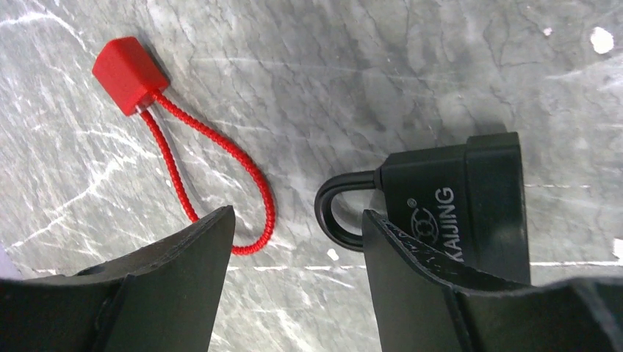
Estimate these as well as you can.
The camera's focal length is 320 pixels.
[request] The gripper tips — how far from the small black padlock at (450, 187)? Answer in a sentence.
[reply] The separation between the fingertips and the small black padlock at (450, 187) measures 2.7 inches.
